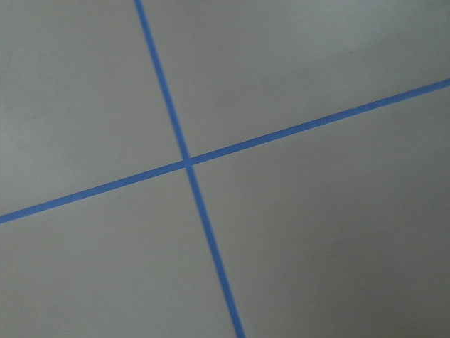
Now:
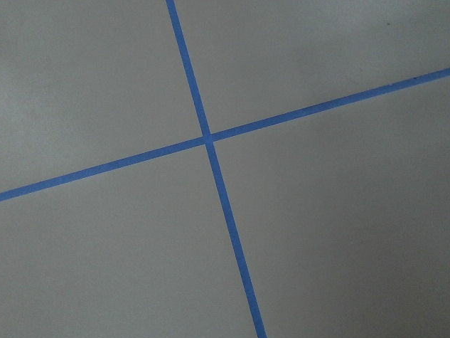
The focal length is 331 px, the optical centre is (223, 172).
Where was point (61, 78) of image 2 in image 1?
[49, 109]
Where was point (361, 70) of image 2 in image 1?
[327, 95]
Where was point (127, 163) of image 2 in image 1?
[112, 187]
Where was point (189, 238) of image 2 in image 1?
[172, 257]
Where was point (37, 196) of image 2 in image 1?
[26, 221]
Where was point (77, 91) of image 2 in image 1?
[64, 121]
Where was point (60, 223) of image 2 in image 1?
[48, 246]
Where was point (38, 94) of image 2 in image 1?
[26, 125]
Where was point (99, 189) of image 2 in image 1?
[86, 213]
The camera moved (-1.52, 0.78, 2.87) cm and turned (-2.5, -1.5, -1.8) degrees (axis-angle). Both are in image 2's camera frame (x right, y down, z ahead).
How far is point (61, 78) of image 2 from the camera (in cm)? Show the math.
Same point in image 1: (49, 109)
Lens distortion: small
Corrected for the turn = (49, 109) rotated by (2.5, 1.5, 1.8) degrees = (61, 90)
Shift in y = 90 - 78 = 12 px
Pixels from centre = 90 - 172 = -82 px
Depth = (focal length * move down - pixels from centre * move ahead) / shift = (331 * 0.78 - (-82) * 2.87) / 12 = (258.18 - (-235.34)) / 12 = 493.52 / 12 = 41.1 cm
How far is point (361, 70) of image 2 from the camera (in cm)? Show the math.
Same point in image 1: (327, 95)
Lens distortion: small
Corrected for the turn = (327, 95) rotated by (2.5, 1.5, 1.8) degrees = (340, 82)
Shift in x = 340 - 361 = -21 px
Pixels from centre = 340 - 223 = 117 px
Depth = (focal length * move right - pixels from centre * move ahead) / shift = (331 * (-1.52) - 117 * 2.87) / (-21) = (-503.12 - 335.79) / (-21) = -838.91 / (-21) = 39.9 cm
